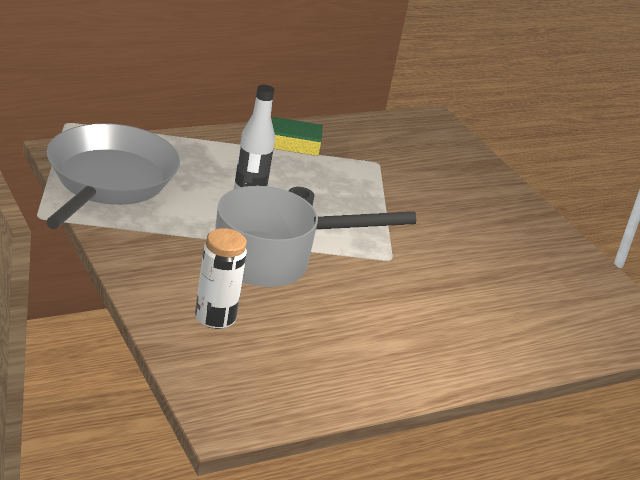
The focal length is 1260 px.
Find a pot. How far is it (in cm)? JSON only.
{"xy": [284, 222], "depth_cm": 220.9}
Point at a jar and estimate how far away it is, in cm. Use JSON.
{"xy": [220, 278], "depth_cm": 192.2}
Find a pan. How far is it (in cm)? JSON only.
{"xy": [109, 166], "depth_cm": 233.1}
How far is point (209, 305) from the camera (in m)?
1.952
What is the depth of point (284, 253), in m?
2.066
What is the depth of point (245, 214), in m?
2.201
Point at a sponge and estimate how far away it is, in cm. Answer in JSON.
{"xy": [297, 136], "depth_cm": 247.8}
